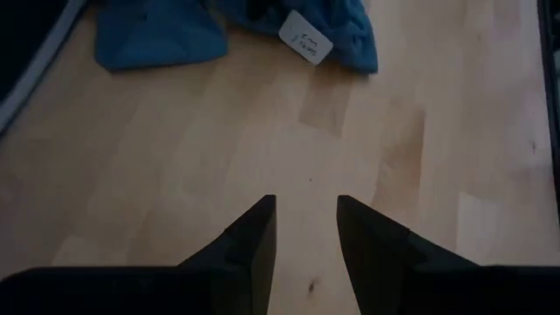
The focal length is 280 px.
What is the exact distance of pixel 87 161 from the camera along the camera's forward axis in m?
0.210

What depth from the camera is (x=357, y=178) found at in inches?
10.04

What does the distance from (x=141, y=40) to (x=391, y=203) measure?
0.255 m

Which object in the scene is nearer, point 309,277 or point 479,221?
point 309,277

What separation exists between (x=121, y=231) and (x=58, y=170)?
0.065 meters

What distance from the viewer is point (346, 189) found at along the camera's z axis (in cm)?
24.9

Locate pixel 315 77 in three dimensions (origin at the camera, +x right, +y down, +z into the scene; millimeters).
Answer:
(33, -82, 282)

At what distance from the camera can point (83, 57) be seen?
0.775 ft

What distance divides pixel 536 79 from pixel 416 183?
9.88 inches

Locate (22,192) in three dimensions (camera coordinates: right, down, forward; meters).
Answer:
(-0.180, 0.023, 0.194)

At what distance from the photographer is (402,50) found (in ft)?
1.055

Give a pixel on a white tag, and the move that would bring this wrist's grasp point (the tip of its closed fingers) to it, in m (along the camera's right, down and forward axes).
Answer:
[305,39], offset (0.012, -0.132, 0.154)

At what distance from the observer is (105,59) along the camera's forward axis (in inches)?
9.12

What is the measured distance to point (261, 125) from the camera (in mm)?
251

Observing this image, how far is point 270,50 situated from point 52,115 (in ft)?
0.633

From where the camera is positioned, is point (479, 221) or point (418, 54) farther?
point (418, 54)

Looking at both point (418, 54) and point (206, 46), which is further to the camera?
point (418, 54)

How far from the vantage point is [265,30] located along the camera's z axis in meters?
0.271
